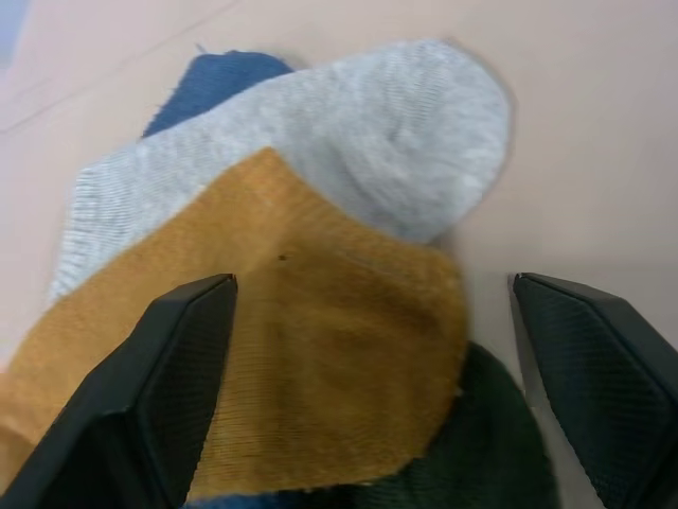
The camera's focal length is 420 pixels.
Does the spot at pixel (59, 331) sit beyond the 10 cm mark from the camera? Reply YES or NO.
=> YES
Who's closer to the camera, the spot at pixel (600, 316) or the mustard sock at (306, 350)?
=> Pretty sure it's the spot at pixel (600, 316).
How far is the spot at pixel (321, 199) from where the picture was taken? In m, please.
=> That's 0.111 m.
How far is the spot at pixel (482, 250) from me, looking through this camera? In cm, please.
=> I'd estimate 11.1 cm.
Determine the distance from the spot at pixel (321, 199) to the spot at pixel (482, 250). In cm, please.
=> Best guess: 4.5 cm.
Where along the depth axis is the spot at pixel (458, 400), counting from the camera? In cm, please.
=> I'd estimate 8.8 cm.
